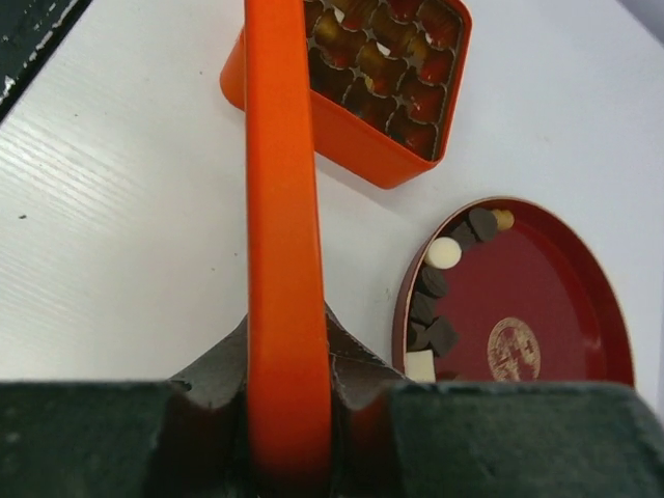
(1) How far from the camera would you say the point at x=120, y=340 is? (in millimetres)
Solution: approximately 275 millimetres
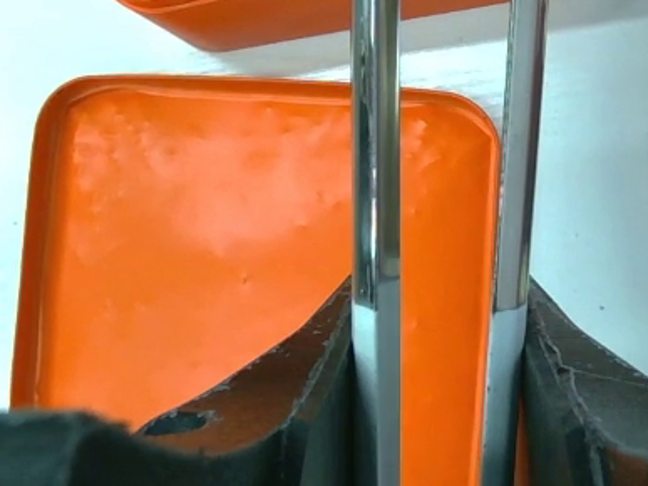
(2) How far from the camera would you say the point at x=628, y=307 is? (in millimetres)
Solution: approximately 256 millimetres
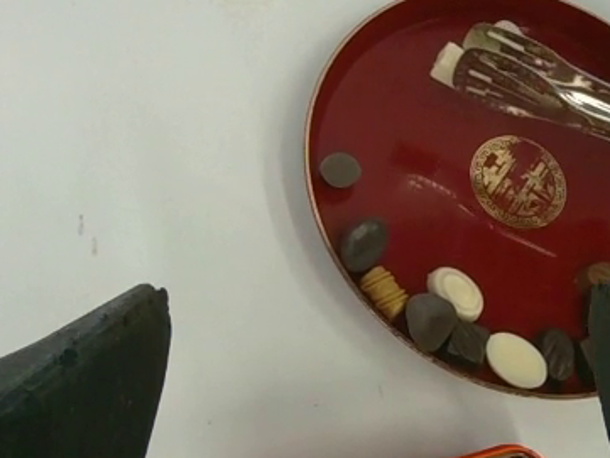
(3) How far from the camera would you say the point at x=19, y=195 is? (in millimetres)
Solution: approximately 442 millimetres
